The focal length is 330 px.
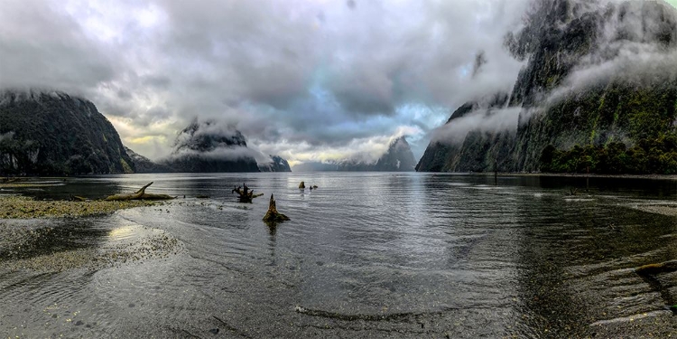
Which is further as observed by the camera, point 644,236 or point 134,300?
point 644,236

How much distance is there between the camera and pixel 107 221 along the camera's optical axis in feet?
104

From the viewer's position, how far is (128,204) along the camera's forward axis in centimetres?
4762

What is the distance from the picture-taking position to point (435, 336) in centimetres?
1012

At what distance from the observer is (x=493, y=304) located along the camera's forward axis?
12430 mm

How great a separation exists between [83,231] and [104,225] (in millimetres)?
3547

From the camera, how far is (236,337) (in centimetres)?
1010

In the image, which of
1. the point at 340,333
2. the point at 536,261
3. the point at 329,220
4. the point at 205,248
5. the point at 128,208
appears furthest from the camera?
the point at 128,208

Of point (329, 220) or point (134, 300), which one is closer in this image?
point (134, 300)

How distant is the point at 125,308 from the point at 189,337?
380cm

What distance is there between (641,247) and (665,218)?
1782cm

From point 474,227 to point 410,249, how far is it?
11.1m

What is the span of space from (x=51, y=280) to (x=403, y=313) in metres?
15.3

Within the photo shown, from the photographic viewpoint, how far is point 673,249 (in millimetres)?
20344

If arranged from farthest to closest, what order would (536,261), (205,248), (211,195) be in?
(211,195) → (205,248) → (536,261)

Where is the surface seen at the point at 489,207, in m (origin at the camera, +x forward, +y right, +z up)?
(46.03, 21.04, -5.28)

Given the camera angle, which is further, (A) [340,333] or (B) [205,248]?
(B) [205,248]

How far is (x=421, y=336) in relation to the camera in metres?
10.1

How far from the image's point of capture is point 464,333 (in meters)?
10.4

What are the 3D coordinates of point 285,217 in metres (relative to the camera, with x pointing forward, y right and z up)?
(35.16, -5.61, -5.08)

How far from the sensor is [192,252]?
67.8 feet

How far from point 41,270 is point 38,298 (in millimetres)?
4607

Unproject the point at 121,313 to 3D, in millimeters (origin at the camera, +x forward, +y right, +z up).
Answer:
(11727, -7696, -5088)
